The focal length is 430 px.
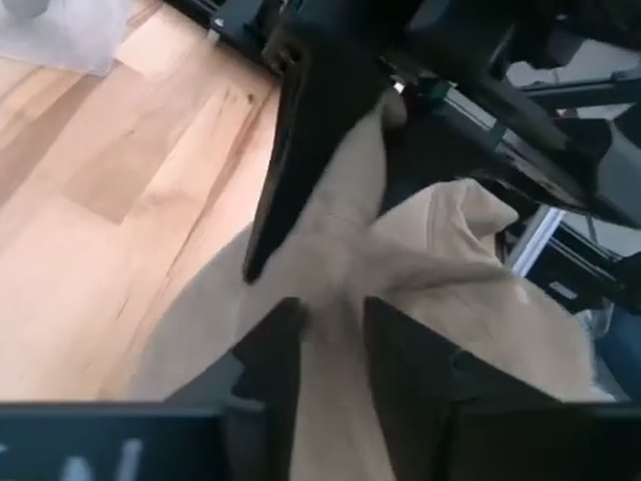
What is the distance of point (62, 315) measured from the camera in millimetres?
258

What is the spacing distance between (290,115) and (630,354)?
1.512 metres

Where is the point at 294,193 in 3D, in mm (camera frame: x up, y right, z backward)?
(15, -8, -135)

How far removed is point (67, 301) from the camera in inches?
10.37

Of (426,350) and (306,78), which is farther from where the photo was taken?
(306,78)

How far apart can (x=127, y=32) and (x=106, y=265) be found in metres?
0.250

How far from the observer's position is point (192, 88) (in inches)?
16.32

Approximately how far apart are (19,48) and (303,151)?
338mm

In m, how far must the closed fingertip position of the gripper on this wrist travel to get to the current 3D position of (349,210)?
0.039

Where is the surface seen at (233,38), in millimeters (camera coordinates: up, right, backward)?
(216, -94, -456)

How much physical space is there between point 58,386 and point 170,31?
361 millimetres

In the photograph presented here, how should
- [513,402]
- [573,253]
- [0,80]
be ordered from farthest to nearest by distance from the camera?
[573,253], [0,80], [513,402]

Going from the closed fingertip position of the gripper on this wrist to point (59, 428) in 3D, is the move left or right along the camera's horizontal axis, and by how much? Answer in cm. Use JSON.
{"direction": "left", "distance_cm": 2.4}

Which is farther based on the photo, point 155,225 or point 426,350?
point 155,225

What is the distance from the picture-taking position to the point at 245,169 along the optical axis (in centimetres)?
40.0

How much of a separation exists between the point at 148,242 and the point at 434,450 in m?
0.287

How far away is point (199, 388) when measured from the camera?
6.2 centimetres

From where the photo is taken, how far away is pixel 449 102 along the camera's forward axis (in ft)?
0.440

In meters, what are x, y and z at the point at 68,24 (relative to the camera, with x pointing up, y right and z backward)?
(0.188, -0.220, -0.362)

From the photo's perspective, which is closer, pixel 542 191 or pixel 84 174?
pixel 542 191

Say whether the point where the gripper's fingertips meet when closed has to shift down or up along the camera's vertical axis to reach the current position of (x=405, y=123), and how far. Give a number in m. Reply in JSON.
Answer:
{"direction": "up", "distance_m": 0.056}

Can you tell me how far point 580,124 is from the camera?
14.2cm

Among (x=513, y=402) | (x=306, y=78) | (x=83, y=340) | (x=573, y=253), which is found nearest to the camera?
(x=513, y=402)

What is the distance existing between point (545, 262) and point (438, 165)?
542 mm

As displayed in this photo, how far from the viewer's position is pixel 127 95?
36.8 centimetres

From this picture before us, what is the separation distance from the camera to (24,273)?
25.8 cm

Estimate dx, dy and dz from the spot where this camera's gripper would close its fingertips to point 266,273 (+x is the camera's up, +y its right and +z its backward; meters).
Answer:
(0.009, -0.022, -0.033)
